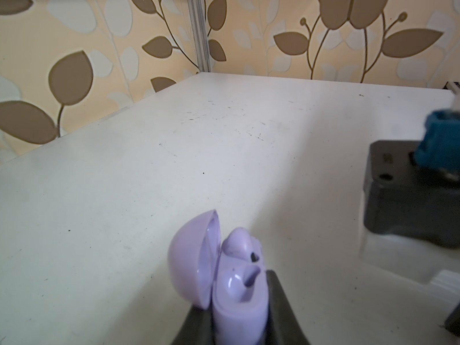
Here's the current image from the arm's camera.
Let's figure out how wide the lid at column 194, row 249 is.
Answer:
2.0 centimeters
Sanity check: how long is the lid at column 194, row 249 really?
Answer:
3.4 centimeters
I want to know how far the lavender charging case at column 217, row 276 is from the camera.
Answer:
7.6 centimeters
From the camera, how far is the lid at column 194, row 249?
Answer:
7.1 centimeters
